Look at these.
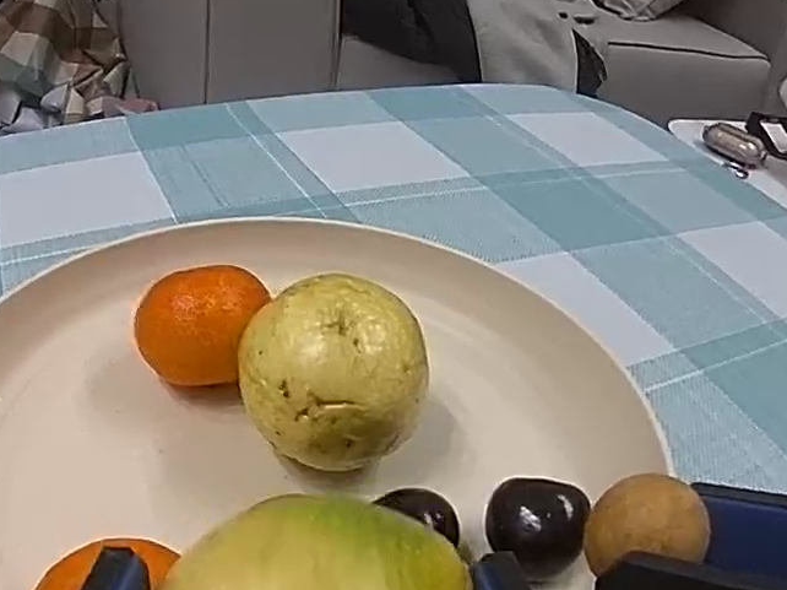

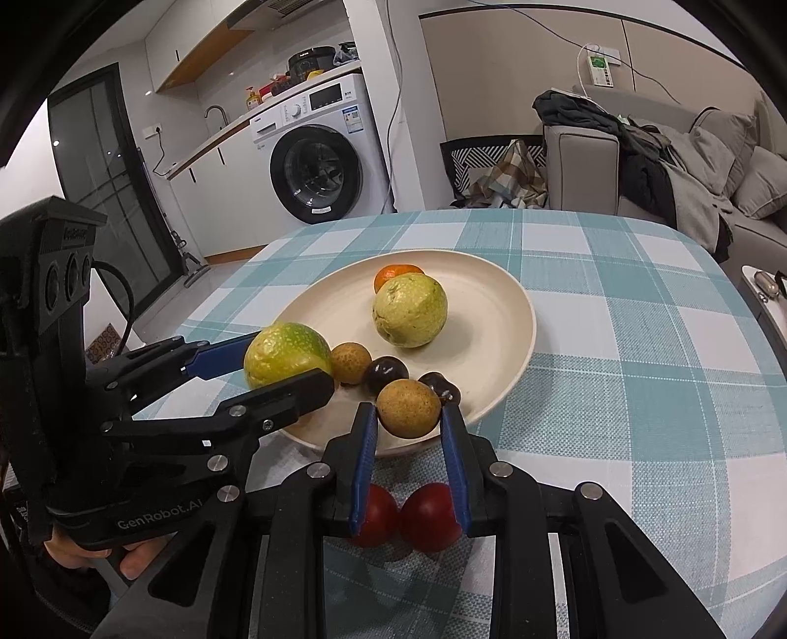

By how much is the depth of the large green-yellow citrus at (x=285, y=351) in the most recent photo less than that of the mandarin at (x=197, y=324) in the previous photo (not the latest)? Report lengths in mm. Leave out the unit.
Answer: 61
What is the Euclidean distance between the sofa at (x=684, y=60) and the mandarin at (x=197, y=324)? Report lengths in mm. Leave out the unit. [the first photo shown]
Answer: 1284
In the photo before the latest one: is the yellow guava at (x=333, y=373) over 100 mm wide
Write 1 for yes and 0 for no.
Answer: 0
